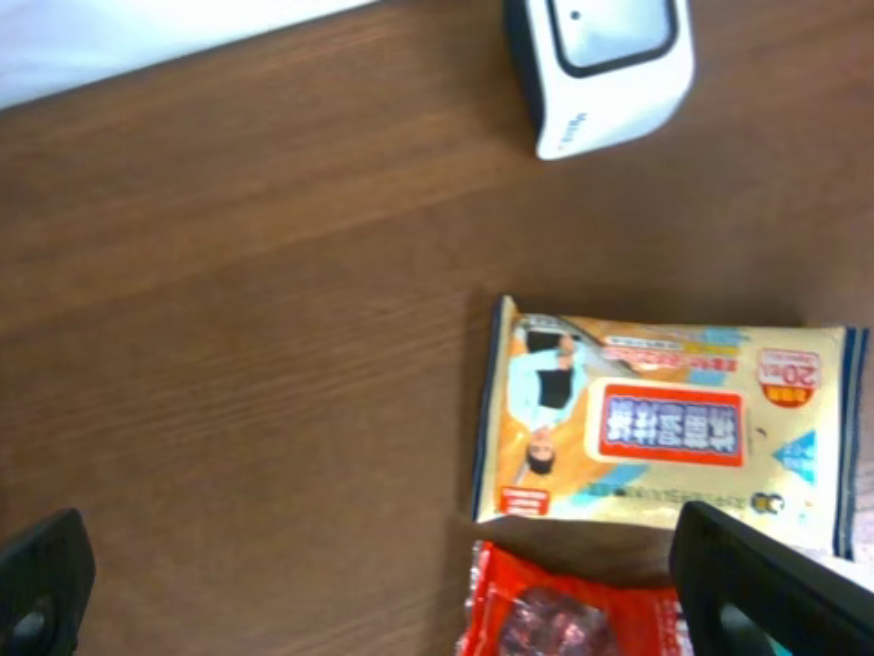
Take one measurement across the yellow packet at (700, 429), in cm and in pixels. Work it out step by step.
Actual size ≈ 21.9 cm
Edges: (484, 410), (856, 443)
Size in pixels = √((856 - 484)² + (443 - 410)²) = 373 px
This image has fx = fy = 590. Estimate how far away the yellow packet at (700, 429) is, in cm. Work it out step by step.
Distance from the camera = focal length · actual size / size in pixels = 590 · 21.9 / 373 = 34.6 cm
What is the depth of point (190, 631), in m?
0.365
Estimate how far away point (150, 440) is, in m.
0.378
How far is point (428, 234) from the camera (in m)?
0.390
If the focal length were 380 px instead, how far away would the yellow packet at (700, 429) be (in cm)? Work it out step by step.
Distance from the camera = focal length · actual size / size in pixels = 380 · 21.9 / 373 = 22.3 cm
